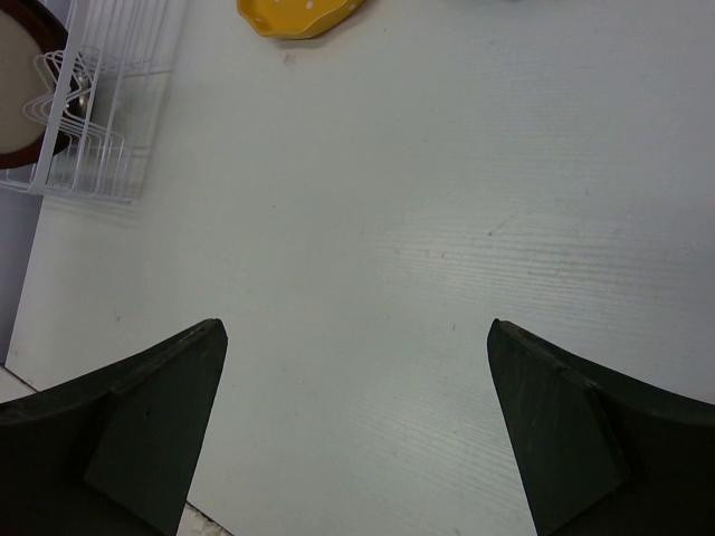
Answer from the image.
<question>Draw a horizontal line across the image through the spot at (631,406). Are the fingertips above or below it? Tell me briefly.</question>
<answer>The fingertips appear above the spot at (631,406) in the image.</answer>
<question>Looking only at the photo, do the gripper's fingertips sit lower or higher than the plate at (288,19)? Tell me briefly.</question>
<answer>In the photo, the gripper's fingertips appear lower than the plate at (288,19).</answer>
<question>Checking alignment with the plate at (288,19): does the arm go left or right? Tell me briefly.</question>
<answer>Looks like left.</answer>
